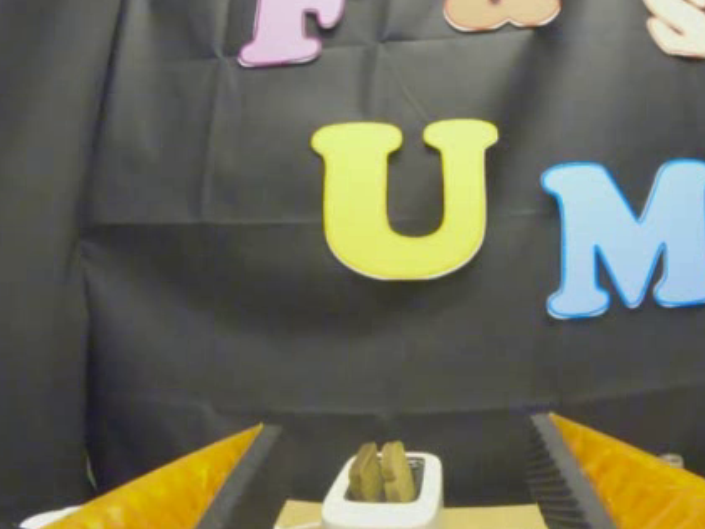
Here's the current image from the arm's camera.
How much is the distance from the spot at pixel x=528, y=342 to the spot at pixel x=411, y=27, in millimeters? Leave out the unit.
746
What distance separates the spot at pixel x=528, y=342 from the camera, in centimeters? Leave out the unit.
88.3
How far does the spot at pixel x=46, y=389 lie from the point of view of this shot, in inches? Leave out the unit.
38.5
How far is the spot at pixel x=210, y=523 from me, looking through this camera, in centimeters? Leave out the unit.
10.5
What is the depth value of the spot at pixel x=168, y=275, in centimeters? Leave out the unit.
104.4
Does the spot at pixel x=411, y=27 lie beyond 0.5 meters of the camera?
Yes.
